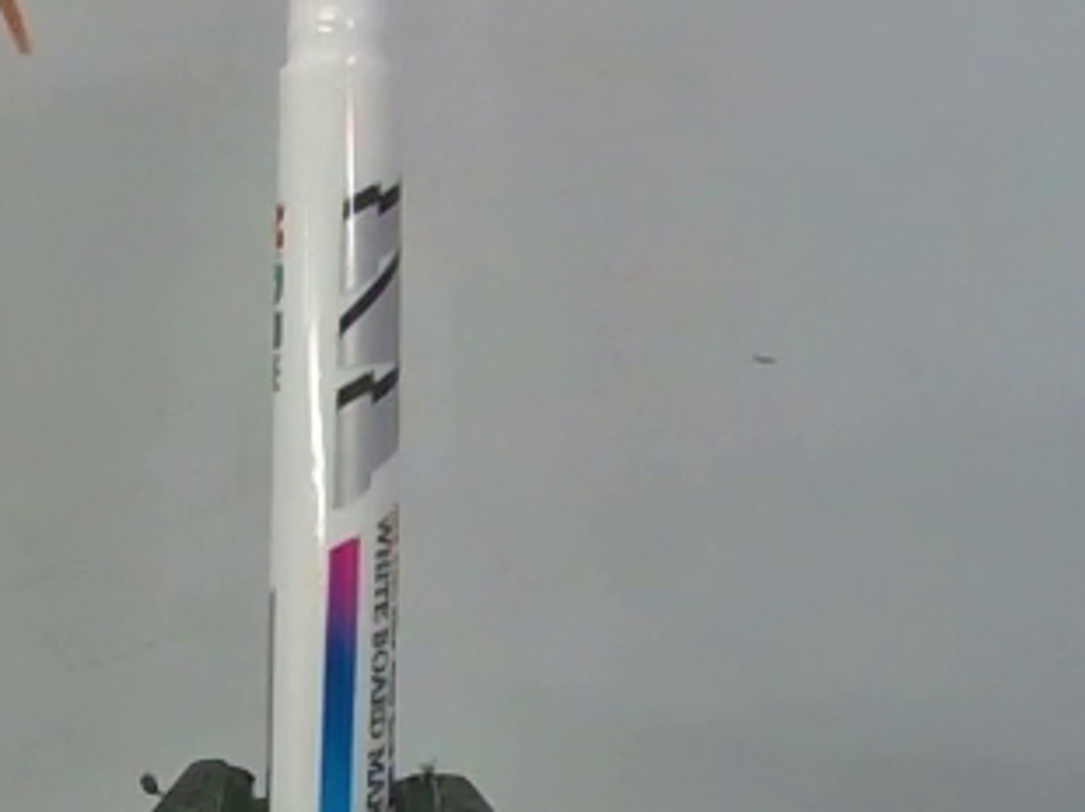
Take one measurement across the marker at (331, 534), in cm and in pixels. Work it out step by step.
True size ~ 1.0 cm
Endpoints: (274, 534), (397, 536)
Size in pixels = sqrt((397 - 274)**2 + (536 - 534)**2) = 123 px
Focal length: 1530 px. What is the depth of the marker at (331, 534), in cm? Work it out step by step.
Depth = focal length * true size / size in pixels = 1530 * 1.0 / 123 = 12.4 cm
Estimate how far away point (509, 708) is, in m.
0.250
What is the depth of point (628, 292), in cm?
20.6
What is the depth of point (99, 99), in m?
0.186
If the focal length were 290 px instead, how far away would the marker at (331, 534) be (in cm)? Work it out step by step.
Depth = focal length * true size / size in pixels = 290 * 1.0 / 123 = 2.4 cm
